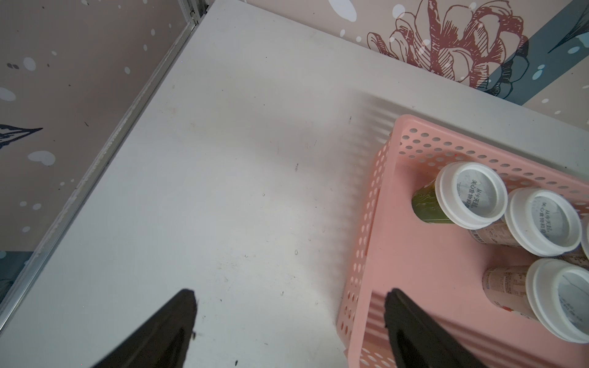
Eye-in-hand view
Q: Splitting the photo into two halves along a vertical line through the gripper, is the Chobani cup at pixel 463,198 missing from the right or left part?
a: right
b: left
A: b
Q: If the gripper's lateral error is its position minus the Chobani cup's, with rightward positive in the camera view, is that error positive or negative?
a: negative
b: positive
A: a
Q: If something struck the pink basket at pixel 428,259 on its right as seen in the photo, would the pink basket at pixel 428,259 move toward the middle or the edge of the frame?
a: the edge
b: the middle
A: b
